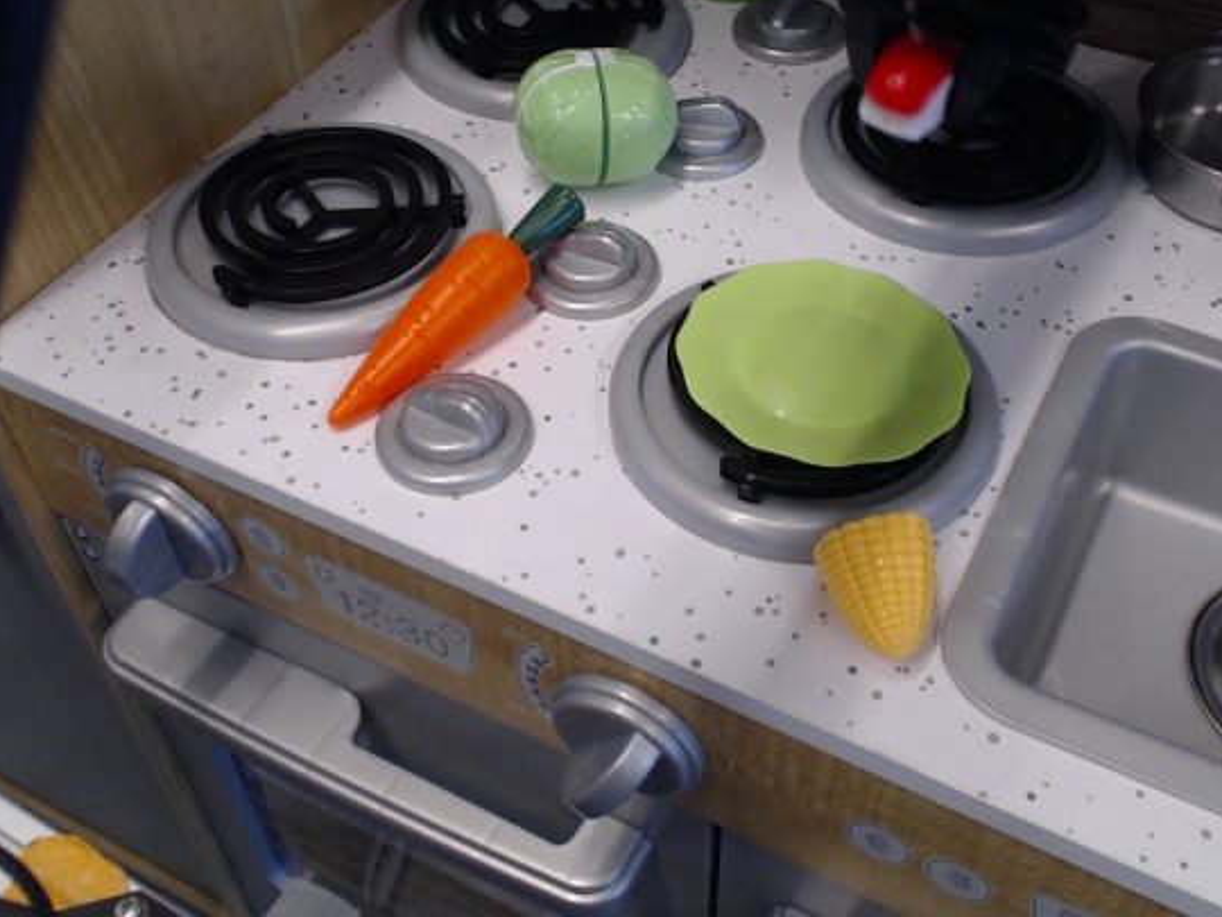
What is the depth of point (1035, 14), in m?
0.465
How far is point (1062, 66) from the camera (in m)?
0.481
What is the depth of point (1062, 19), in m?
0.464
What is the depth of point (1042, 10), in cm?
46.6
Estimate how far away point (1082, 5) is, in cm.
46.6
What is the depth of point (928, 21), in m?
0.495
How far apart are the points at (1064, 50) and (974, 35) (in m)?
0.032
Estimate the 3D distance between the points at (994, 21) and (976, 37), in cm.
0.8
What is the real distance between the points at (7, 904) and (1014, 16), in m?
0.387
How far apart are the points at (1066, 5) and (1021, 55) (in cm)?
2.6
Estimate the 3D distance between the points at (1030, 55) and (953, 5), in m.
0.033
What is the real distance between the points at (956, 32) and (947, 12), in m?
0.008
